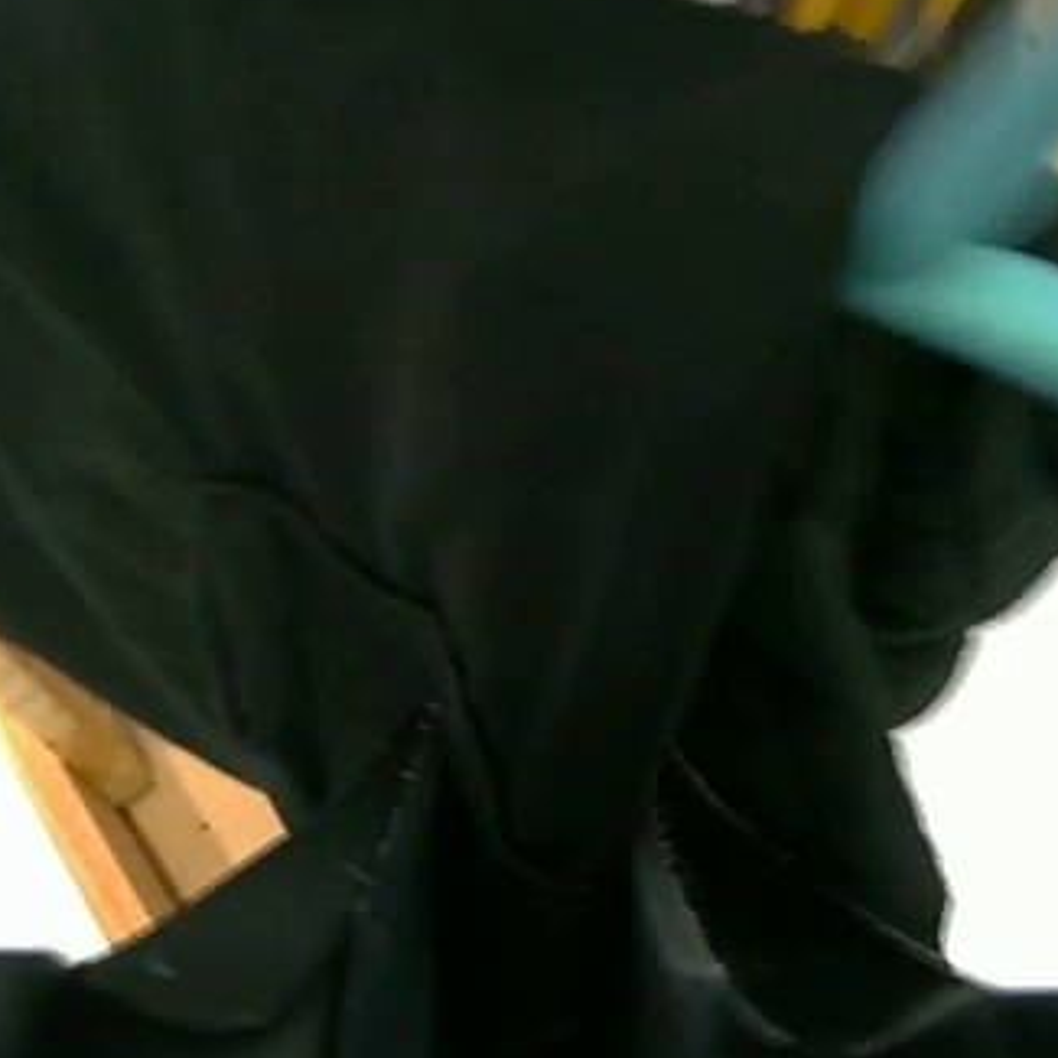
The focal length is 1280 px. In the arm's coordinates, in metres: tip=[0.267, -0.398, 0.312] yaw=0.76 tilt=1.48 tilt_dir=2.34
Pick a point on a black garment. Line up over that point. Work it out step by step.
Black garment: pixel (330, 336)
Going straight down, the gripper lands at: (525, 738)
Error right in the picture ~ -0.012 m
Error up in the picture ~ 0.022 m
Picture right, in the arm's axes = (cos(yaw), sin(yaw)) = (cos(0.76), sin(0.76)) = (0.725, 0.689)
Picture up, in the arm's axes = (-sin(yaw), cos(yaw)) = (-0.689, 0.725)
Move = error right * picture right + error up * picture up = -0.012 * (0.725, 0.689) + 0.022 * (-0.689, 0.725) = (-0.024, 0.008) m
Target = tip + move = (0.267, -0.398) + (-0.024, 0.008) = (0.243, -0.390) m
Length of the move = sqrt((-0.024)**2 + 0.008**2) = 0.025 m
Lined up before the move (within 0.02 m)? 0.025 >= 0.02, so no
